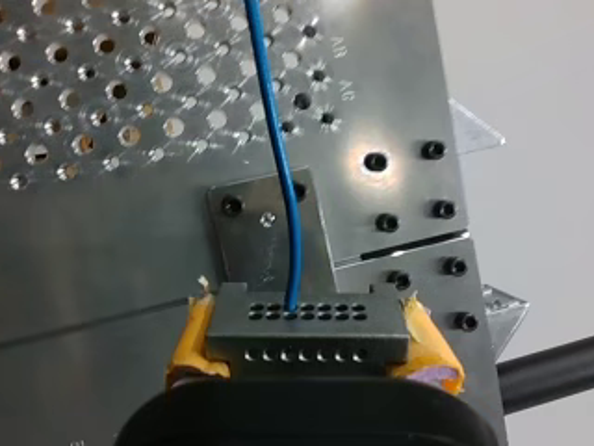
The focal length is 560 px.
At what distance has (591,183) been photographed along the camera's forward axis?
32.3cm

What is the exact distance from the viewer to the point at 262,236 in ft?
0.86

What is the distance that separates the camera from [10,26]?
0.789 ft

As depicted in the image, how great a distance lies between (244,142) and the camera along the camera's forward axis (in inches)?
10.28

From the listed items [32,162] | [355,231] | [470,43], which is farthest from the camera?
[470,43]

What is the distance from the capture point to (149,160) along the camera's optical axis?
254 mm

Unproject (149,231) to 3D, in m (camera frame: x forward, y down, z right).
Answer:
(0.257, 0.004, -0.068)

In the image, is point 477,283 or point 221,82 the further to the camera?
point 477,283

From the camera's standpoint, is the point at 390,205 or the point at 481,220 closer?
the point at 390,205

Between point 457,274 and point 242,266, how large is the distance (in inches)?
4.23

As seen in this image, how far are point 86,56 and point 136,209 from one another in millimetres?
69

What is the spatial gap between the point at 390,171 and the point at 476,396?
0.13 m

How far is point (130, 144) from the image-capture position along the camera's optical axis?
0.25 m

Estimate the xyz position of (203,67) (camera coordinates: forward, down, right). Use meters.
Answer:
(0.255, -0.070, -0.042)

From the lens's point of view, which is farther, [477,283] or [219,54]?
[477,283]

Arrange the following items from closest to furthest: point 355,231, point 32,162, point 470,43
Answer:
point 32,162
point 355,231
point 470,43

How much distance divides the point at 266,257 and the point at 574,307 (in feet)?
0.65

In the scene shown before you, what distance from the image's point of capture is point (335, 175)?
26.9 cm

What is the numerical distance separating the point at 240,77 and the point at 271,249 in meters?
0.08

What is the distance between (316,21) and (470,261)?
0.14 m

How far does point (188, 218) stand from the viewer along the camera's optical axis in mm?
260

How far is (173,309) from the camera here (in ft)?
0.86

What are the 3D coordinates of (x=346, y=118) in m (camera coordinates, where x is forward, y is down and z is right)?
(0.268, -0.050, 0.023)
